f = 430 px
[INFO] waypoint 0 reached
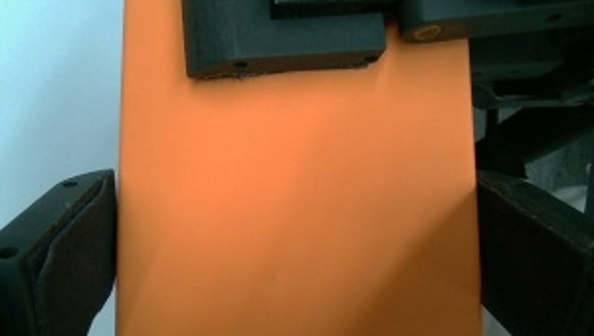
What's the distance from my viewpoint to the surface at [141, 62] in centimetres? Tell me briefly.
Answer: 8.5 cm.
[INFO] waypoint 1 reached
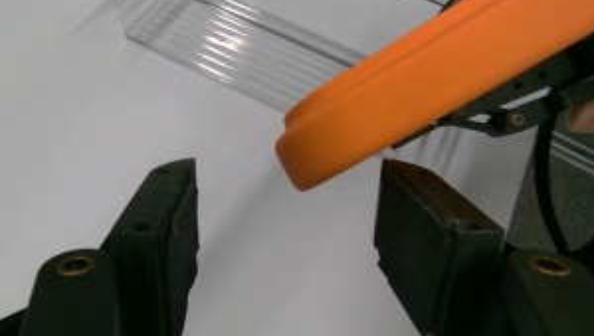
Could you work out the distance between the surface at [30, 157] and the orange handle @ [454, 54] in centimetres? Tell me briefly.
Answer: 30.8 cm
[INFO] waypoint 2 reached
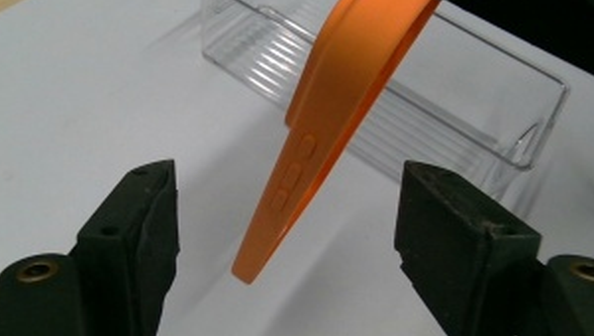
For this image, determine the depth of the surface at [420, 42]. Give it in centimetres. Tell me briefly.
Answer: It's about 41.9 cm away.
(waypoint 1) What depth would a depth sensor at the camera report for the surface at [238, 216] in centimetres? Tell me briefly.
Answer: Around 29.7 cm.
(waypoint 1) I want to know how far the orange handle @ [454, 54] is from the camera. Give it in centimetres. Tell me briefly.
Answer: Somewhere near 7.4 cm.
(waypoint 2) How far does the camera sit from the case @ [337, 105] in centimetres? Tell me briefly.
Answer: Approximately 9.8 cm.
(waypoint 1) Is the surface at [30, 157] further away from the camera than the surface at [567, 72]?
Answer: Yes.
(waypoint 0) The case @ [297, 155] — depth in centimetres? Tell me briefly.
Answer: Roughly 8.4 cm.
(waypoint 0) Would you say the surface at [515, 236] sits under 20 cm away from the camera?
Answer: Yes.
